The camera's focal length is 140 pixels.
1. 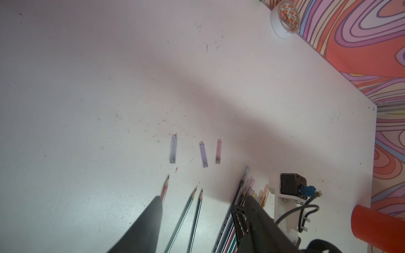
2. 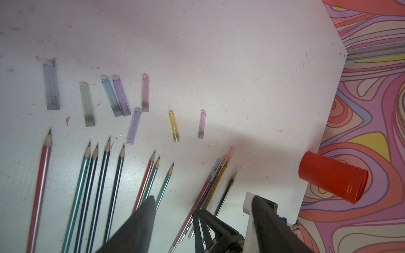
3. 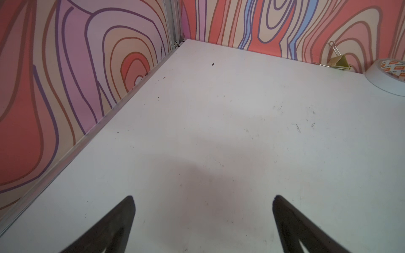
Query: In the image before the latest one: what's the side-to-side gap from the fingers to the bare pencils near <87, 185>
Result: Close to 15.7 centimetres to the left.
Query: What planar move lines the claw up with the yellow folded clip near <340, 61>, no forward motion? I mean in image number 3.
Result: Approximately 32.1 centimetres to the right and 6.2 centimetres up.
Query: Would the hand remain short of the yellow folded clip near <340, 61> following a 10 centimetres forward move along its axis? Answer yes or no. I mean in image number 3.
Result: yes
